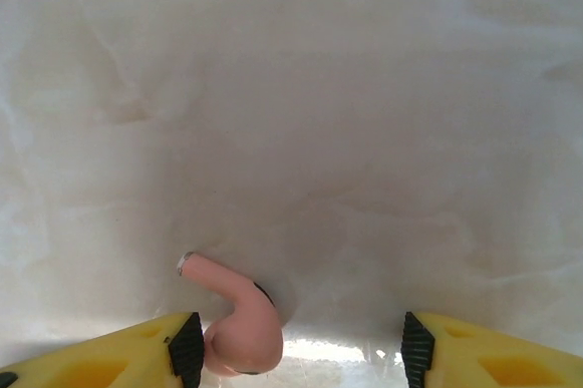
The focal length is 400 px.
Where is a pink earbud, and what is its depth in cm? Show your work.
Position in the image: (239, 324)
Edges: (219, 262), (251, 374)
Span in the image = √((251 − 219)² + (374 − 262)²) = 116 px
Actual span ≈ 2.7 cm
Distance from the camera = focal length × actual span / span in the image = 400 × 2.7 / 116 = 9.3 cm
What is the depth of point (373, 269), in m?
0.09
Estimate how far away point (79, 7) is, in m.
0.09
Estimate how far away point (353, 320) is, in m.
0.10
